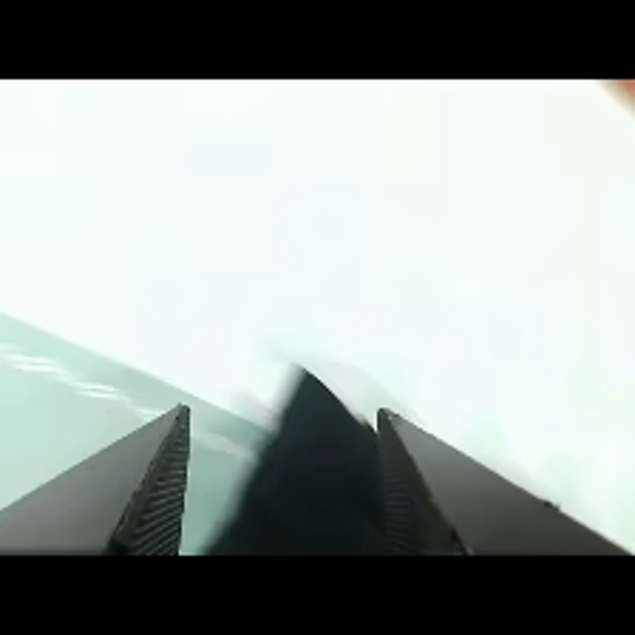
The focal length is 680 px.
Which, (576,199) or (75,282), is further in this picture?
(576,199)

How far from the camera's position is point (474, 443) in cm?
46.3

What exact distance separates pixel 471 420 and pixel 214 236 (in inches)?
8.46

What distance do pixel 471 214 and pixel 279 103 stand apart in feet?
0.52

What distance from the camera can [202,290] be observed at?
15.27 inches

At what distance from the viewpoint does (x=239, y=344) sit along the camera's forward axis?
0.39 metres

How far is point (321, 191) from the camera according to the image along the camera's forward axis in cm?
43.0

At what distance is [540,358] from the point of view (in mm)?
498

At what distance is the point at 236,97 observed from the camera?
41.2cm

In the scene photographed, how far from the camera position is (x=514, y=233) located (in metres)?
0.50

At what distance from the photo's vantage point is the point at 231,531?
0.38 meters

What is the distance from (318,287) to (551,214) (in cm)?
21.4

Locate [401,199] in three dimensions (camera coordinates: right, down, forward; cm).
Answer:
(7.1, -8.7, 45.8)

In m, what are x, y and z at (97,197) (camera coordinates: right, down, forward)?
(-0.107, -0.071, 0.368)

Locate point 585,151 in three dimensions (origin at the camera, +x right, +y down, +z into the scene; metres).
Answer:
(0.230, -0.141, 0.540)

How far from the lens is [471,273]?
0.48 metres

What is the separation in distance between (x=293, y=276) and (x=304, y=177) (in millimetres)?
65

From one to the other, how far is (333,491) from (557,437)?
0.19m

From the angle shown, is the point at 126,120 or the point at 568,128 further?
the point at 568,128

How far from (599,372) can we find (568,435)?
0.195 ft

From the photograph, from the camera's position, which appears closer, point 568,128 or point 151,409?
point 151,409
